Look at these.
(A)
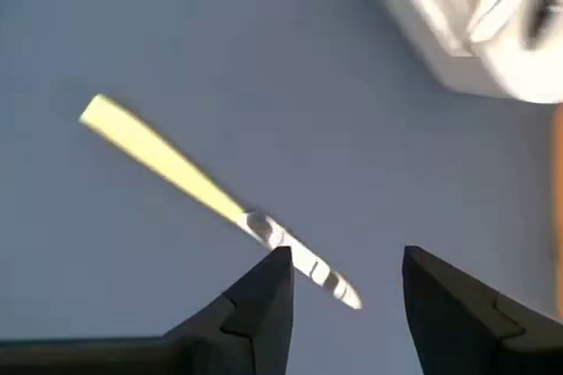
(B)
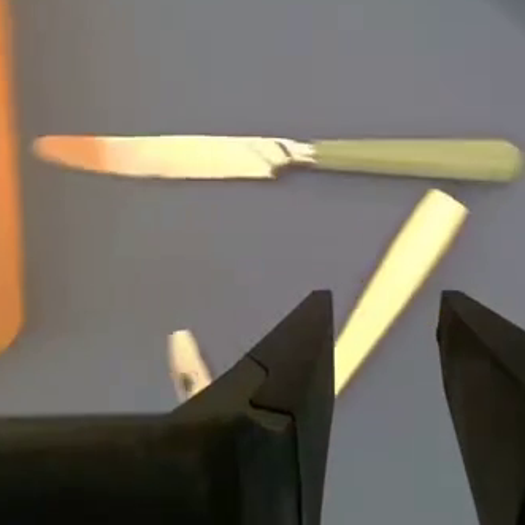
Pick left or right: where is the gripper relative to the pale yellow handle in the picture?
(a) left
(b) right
(a) left
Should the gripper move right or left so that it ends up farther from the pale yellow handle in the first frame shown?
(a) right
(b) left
(a) right
